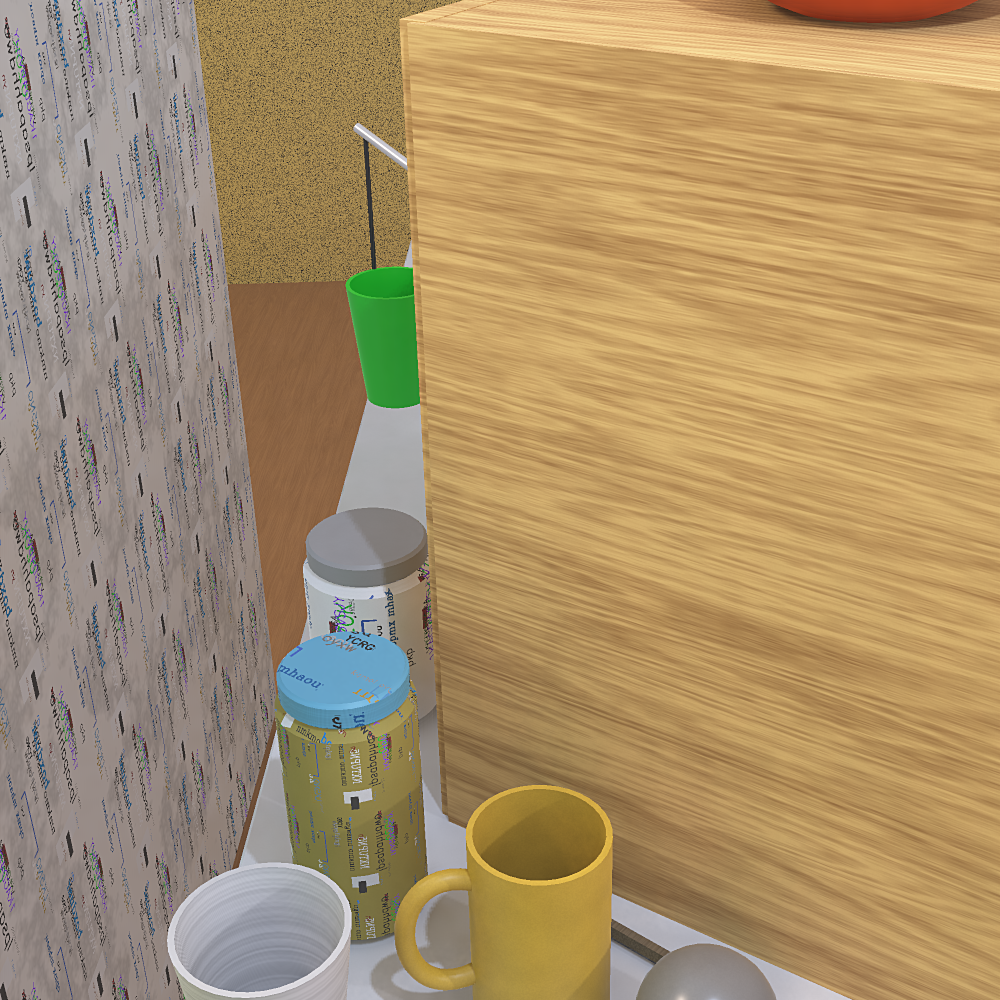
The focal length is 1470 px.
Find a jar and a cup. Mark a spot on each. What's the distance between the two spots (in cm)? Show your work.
Jar: at (353, 771), depth ≈ 70.6 cm
Cup: at (386, 334), depth ≈ 109.3 cm
Offset in the image plane ≈ 25.4 cm
Depth offset = 109.3 - 70.6 = 38.7 cm
Distance = √(offset in the image plane² + depth offset²) = √(25.4² + 38.7²) = 46.3 cm
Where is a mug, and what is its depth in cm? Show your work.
Position in the image: (522, 916)
Edge pixels: (409, 890), (611, 894)
Size in pixels = √((611 - 409)² + (894 - 890)²) = 202 px
Physical size ≈ 9.3 cm
Distance = focal length × physical size / size in pixels = 1470 × 9.3 / 202 = 67.7 cm
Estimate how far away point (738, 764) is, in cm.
70.2
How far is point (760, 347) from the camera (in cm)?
60.0
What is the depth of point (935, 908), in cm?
67.1
